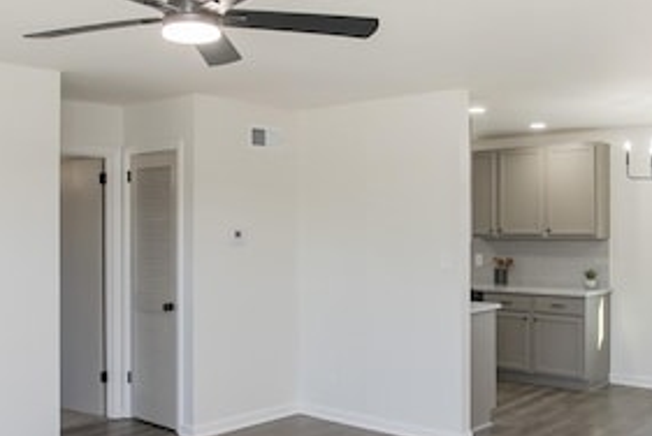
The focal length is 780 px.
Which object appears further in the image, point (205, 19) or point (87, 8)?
point (87, 8)

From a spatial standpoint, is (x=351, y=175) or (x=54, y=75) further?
(x=351, y=175)

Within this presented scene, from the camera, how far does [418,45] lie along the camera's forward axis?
412 cm

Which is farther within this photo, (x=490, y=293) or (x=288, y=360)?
(x=490, y=293)

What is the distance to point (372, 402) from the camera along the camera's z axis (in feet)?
19.3

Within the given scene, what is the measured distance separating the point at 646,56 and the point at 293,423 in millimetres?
3638

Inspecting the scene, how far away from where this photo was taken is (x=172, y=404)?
229 inches

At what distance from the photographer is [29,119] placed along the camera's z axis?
471cm

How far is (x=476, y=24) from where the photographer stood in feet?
12.1

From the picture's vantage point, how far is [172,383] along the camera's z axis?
5.81 metres

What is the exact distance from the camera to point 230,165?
230 inches

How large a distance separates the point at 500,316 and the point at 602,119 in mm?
2123

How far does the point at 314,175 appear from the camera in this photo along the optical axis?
628cm

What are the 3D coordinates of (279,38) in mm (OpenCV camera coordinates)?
(-231, -913, 3998)

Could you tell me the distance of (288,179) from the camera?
632 cm

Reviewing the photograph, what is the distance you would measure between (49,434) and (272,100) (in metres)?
2.74

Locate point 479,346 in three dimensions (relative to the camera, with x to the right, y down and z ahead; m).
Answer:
(1.15, 0.96, 5.74)

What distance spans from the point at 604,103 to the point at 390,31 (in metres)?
2.71

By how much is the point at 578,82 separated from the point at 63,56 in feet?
10.4

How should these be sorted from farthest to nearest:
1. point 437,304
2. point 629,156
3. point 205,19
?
point 629,156 → point 437,304 → point 205,19

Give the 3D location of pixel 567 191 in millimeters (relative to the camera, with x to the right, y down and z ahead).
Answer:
(2301, -252, 7297)

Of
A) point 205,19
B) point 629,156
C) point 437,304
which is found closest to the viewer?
point 205,19

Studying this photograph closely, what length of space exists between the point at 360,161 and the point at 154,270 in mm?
1777
